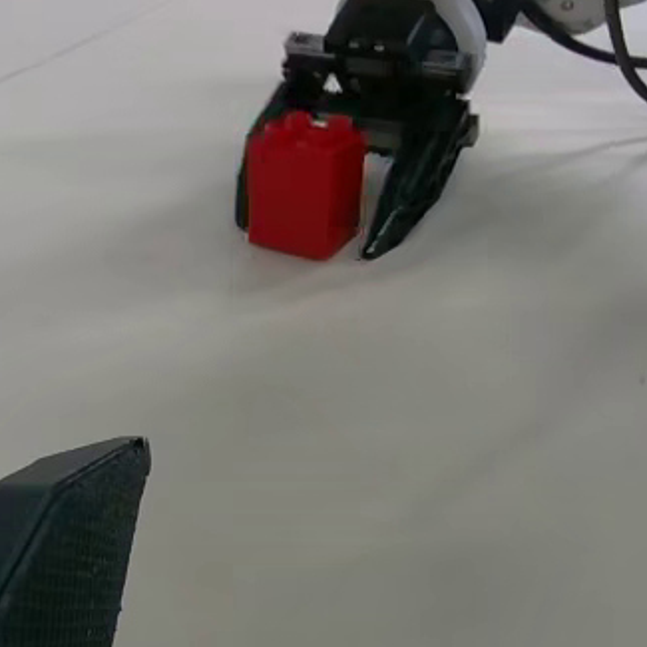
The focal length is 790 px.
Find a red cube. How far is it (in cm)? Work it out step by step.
Location: (305, 168)
Edges: (297, 256), (309, 117)
Size in pixels = √((309 - 297)² + (256 - 117)²) = 140 px
Real size ≈ 5.0 cm
Distance from the camera = focal length × real size / size in pixels = 790 × 5.0 / 140 = 28.2 cm
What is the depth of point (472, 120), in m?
0.33
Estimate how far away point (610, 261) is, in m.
0.29
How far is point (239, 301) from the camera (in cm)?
26.4
